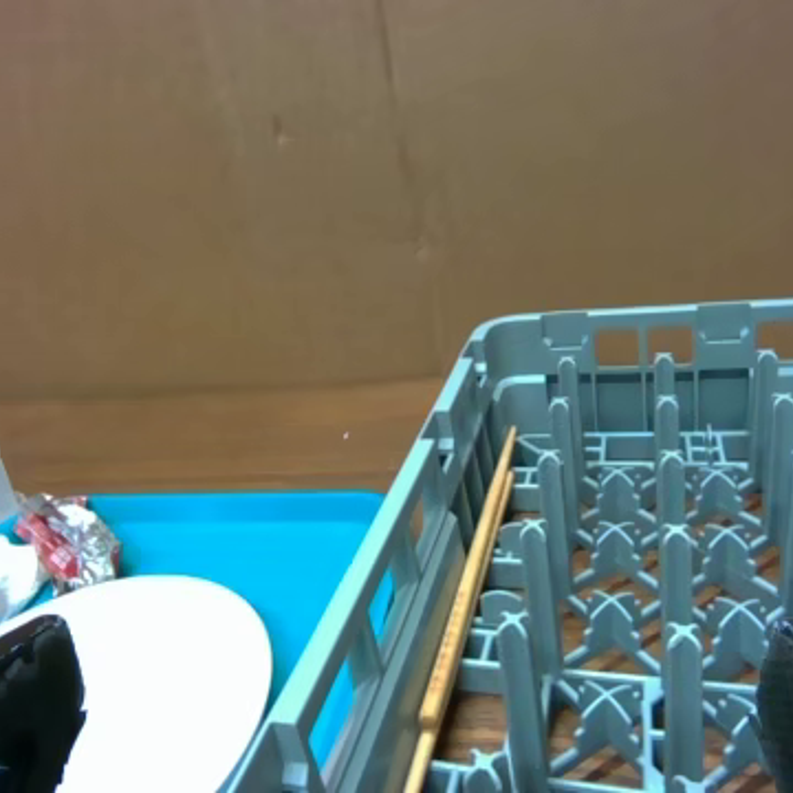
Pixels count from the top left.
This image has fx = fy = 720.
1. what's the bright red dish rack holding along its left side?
the rack is actually grey-blue, and it's holding a pair of wooden chopsticks along its left side.
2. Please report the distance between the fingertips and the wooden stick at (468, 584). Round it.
approx. 25 centimetres
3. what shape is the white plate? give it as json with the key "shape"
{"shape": "round"}
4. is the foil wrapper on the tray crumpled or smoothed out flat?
crumpled
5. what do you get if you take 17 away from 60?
43
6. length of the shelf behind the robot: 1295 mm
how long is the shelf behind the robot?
1295 mm
